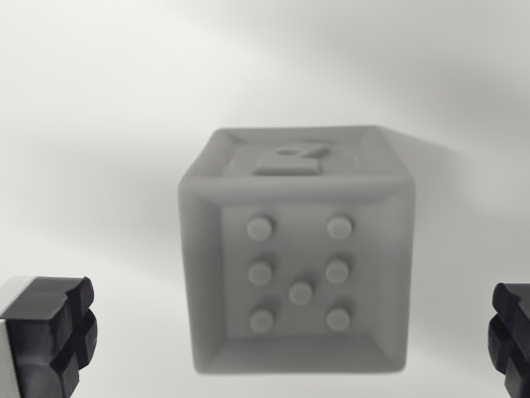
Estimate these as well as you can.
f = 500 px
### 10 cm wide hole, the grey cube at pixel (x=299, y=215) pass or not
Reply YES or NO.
YES.

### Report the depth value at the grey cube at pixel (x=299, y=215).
12.0 cm.

